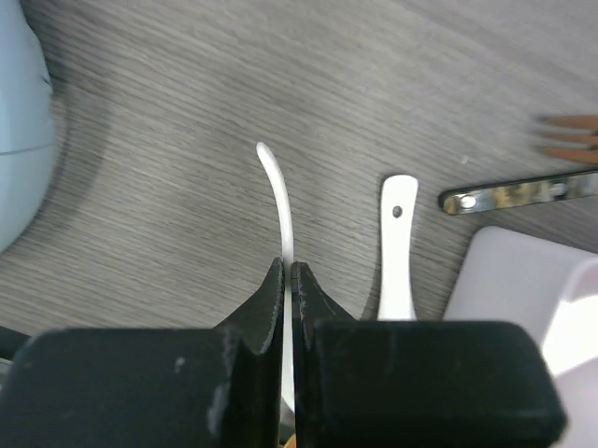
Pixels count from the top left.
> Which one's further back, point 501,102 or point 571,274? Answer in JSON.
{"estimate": "point 501,102"}
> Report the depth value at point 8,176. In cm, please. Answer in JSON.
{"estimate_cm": 13.6}
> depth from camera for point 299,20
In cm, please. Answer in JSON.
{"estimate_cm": 16.9}
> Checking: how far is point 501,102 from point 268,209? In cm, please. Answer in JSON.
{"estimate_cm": 12.8}
